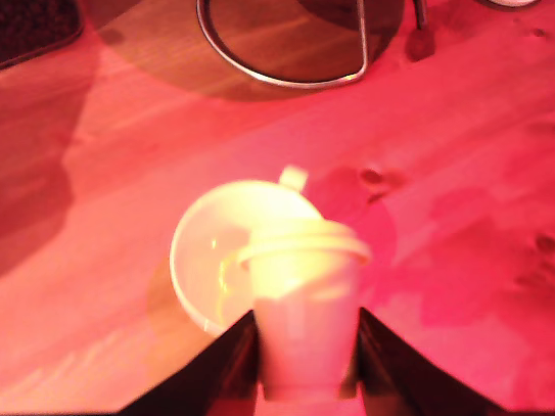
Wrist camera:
[request] Is it the coffee cup @ (214, 262) or the point at (118, 2) that's closer to the camera? Format: JSON
[reply] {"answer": "coffee cup @ (214, 262)"}
[request] Could you estimate how far the point at (26, 406) is from the camera? Measure in centimeters. Format: JSON
[reply] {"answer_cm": 26.8}
[request] What's the depth to the point at (419, 318)? Measure in centimeters. Format: JSON
[reply] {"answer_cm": 30.0}
[request] Using depth, how far is the point at (26, 406) from the coffee cup @ (214, 262)? Measure in centimeters. Format: JSON
[reply] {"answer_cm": 13.7}
[request] the depth at the point at (331, 91)? Measure in centimeters. Format: JSON
[reply] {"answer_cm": 37.6}
[request] Who is nearer to the camera, the point at (22, 260) or the point at (175, 81)? Format: JSON
[reply] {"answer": "point at (22, 260)"}
[request] Distance from camera to the point at (353, 222): does it exceed 50 cm? Format: JSON
[reply] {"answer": false}
